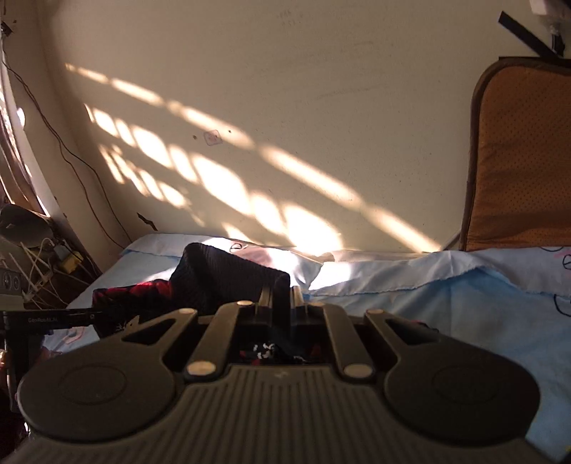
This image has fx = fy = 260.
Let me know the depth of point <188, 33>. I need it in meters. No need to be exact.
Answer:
Approx. 0.31 meters
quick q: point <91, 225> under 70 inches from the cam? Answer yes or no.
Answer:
Yes
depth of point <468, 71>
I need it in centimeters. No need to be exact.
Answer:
Approx. 19 centimeters
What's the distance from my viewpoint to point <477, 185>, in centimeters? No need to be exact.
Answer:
Approx. 23 centimeters
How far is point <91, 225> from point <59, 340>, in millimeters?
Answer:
Approx. 474 millimeters
